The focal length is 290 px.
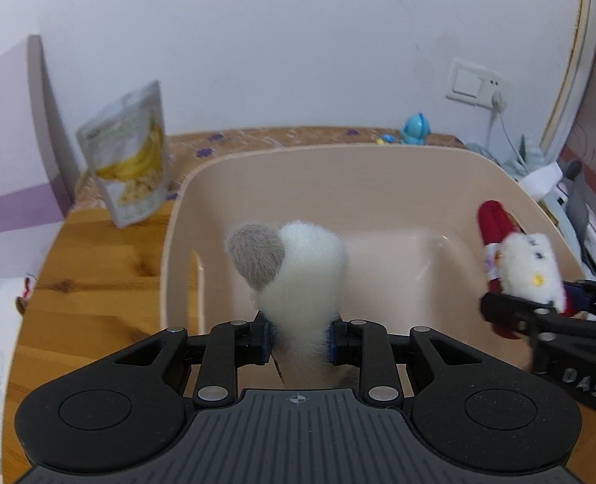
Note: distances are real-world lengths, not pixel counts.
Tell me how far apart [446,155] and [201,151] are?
370 millimetres

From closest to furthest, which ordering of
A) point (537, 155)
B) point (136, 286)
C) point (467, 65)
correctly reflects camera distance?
1. point (136, 286)
2. point (467, 65)
3. point (537, 155)

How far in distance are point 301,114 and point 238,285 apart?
14.21 inches

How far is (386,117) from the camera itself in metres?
0.513

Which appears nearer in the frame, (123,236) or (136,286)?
(136,286)

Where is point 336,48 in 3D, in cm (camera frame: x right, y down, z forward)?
(6.4, -32.6, 40.7)

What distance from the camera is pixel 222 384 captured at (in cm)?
6.5

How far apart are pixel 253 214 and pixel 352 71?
0.356 meters

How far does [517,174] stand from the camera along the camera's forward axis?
44.7 centimetres

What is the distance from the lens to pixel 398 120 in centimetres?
52.0

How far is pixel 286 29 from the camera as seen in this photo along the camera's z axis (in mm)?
374

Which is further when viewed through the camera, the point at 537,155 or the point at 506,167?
the point at 537,155

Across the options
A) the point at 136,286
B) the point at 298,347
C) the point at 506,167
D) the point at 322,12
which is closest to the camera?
the point at 298,347

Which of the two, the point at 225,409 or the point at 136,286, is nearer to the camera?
the point at 225,409

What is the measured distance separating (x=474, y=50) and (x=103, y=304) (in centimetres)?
73.2

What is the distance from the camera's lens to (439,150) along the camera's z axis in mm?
248

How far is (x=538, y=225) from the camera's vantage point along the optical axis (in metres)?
0.197

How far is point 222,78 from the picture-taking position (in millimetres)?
423

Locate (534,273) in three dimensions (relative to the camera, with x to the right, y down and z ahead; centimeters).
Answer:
(13.1, 1.7, 11.9)

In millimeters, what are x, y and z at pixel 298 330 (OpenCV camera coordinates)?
(0, 37, 117)

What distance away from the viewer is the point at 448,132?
1.792 feet

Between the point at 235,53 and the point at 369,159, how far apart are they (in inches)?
12.81

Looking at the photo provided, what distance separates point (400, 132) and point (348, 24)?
0.781 feet
